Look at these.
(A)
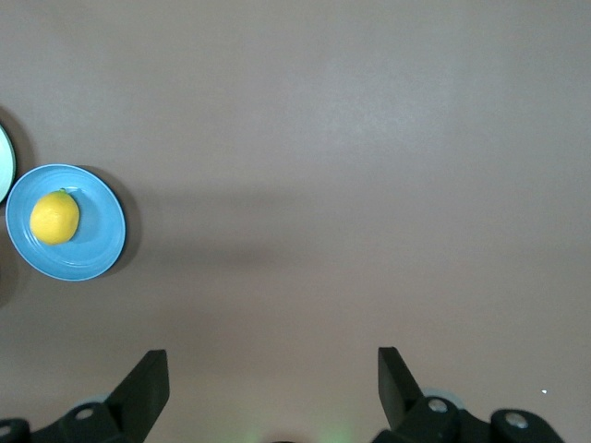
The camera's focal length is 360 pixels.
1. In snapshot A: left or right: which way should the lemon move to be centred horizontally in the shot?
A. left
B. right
B. right
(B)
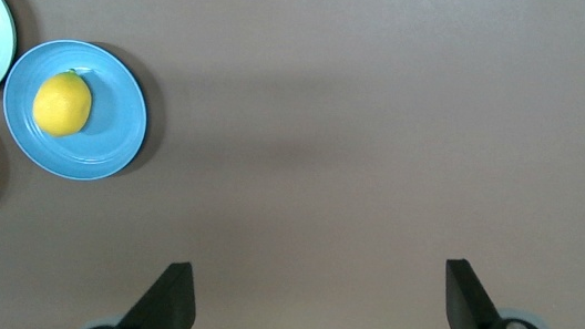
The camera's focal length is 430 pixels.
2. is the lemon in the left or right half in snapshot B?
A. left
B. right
A. left
